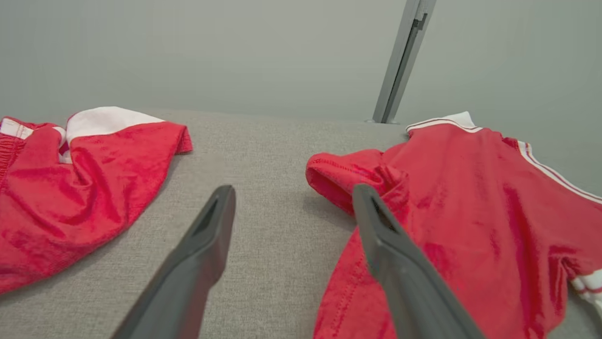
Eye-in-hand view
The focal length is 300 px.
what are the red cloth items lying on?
a grey textured surface
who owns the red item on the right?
can't tell from a photo
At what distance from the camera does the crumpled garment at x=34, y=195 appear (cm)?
22.5cm
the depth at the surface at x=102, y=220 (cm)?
23.9cm
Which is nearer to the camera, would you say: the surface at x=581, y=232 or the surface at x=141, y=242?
the surface at x=141, y=242
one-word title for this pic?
Laundry
